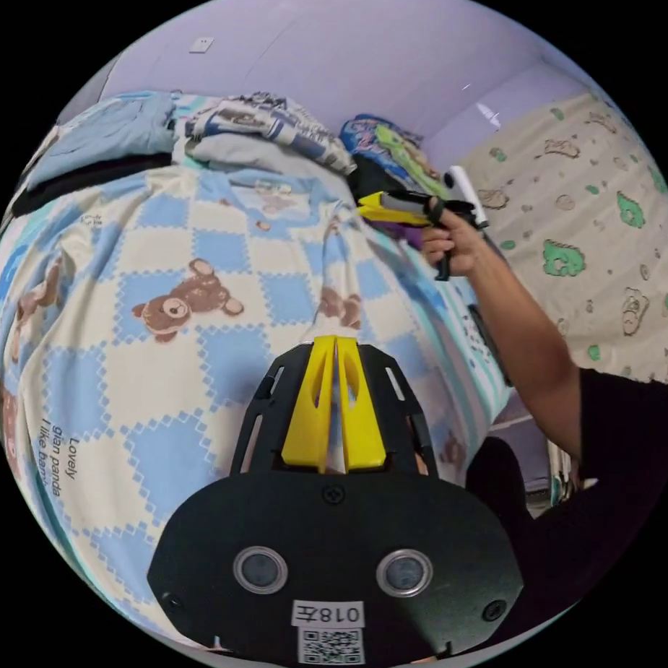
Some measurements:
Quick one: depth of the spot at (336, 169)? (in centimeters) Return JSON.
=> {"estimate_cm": 42.8}
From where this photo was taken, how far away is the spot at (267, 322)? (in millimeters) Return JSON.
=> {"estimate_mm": 236}
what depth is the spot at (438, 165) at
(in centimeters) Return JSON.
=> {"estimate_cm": 115.2}
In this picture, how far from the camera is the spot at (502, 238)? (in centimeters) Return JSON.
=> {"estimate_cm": 89.5}
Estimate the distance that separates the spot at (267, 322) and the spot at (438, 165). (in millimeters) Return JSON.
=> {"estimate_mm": 1849}
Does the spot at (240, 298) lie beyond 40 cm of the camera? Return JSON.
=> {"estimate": false}
